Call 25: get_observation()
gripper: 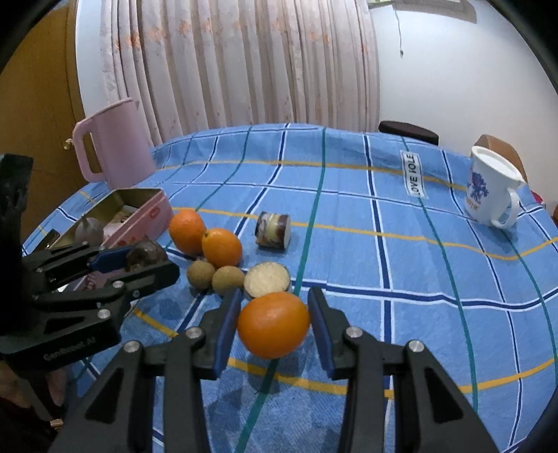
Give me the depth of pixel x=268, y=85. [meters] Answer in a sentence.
In camera coordinates, pixel x=268, y=85 has a depth of 1.154 m.
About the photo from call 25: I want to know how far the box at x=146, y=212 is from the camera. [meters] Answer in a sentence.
The range from the camera to the box at x=146, y=212 is 0.224 m.
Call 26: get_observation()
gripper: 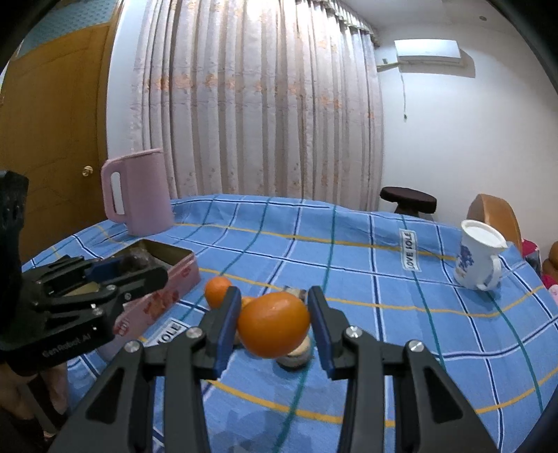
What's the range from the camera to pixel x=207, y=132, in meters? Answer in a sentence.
The distance from the camera to pixel x=207, y=132 comes out to 1.058 m.
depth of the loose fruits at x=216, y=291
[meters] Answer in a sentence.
Along the camera's viewing axis, the loose fruits at x=216, y=291 are 0.232 m out.
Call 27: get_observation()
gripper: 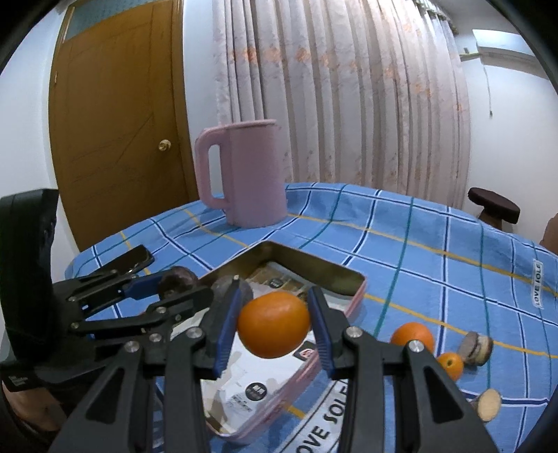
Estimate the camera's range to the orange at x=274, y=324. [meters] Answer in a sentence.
Looking through the camera, the orange at x=274, y=324 is about 0.095 m away.
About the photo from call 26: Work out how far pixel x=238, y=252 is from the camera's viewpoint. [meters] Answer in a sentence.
Along the camera's viewing axis, pixel x=238, y=252 is 0.393 m out.
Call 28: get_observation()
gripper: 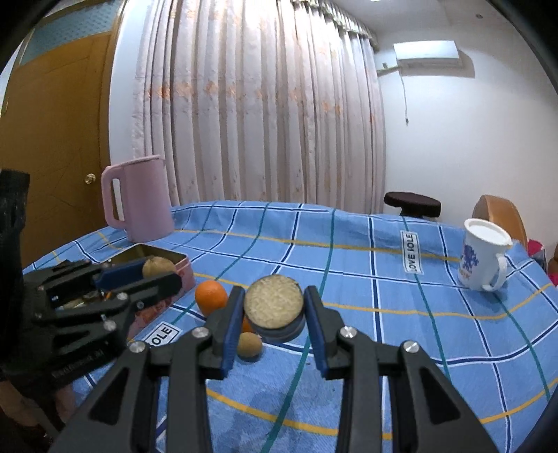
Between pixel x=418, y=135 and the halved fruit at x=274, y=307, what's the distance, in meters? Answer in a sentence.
The segment joining pixel x=418, y=135 and the halved fruit at x=274, y=307 has a length of 2.667 m.
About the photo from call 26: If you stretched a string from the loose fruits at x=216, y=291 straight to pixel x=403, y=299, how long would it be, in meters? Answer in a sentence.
distance from the loose fruits at x=216, y=291 to pixel x=403, y=299 is roughly 0.248 m
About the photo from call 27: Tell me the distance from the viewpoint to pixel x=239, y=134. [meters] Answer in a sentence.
The distance between the lens and pixel x=239, y=134 is 0.357 m.
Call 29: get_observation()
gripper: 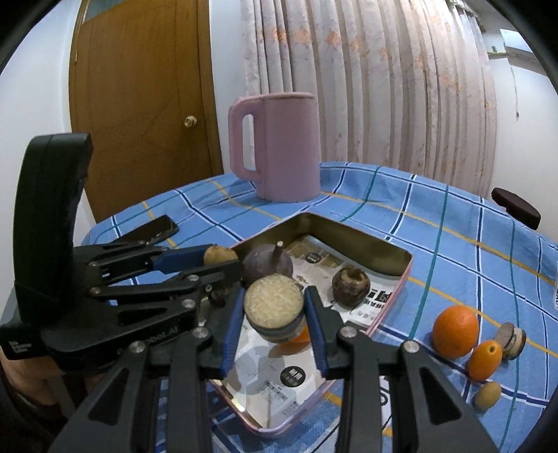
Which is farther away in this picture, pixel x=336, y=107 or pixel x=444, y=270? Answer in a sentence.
Between pixel x=336, y=107 and pixel x=444, y=270, the greater distance from the camera belongs to pixel x=336, y=107.
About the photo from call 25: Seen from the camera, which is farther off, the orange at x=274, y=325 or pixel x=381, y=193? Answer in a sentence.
Of the orange at x=274, y=325 and pixel x=381, y=193, the one with the larger depth is pixel x=381, y=193.
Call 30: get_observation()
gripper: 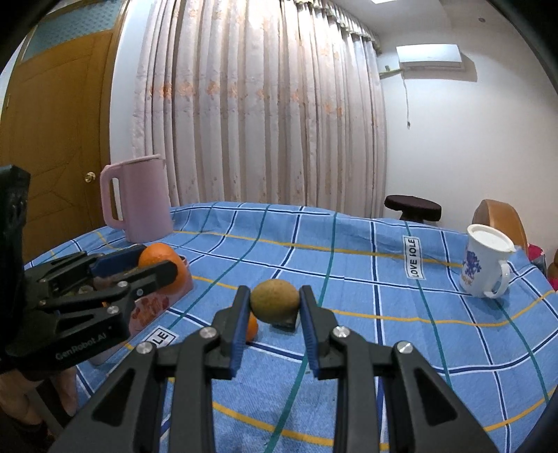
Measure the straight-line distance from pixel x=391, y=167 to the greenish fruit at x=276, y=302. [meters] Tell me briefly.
Straight-line distance, pixel x=391, y=167 to the greenish fruit at x=276, y=302: 2.689 m.
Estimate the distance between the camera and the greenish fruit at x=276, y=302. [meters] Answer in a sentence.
Seen from the camera, the greenish fruit at x=276, y=302 lies at a depth of 0.104 m.
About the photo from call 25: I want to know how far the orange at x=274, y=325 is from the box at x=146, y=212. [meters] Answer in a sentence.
Between the orange at x=274, y=325 and the box at x=146, y=212, the distance is 0.212 m.
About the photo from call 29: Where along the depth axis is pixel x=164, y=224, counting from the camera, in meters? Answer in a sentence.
From the look of it, pixel x=164, y=224 is 0.350 m from the camera.
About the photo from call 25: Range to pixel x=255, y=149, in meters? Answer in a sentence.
Pixel x=255, y=149 has a depth from the camera of 0.389 m.
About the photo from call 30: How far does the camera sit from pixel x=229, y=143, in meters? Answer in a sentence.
The range from the camera to pixel x=229, y=143 is 1.186 m.
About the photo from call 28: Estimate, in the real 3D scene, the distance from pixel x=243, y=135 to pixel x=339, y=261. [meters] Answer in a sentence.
Pixel x=243, y=135 and pixel x=339, y=261 are 1.192 m apart.
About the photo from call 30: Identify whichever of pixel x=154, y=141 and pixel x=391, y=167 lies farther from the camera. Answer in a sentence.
For pixel x=154, y=141 versus pixel x=391, y=167, the deeper object is pixel x=391, y=167.
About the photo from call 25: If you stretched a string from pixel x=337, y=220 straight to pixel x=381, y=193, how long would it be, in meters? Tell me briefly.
Straight-line distance, pixel x=337, y=220 to pixel x=381, y=193: 0.099 m.
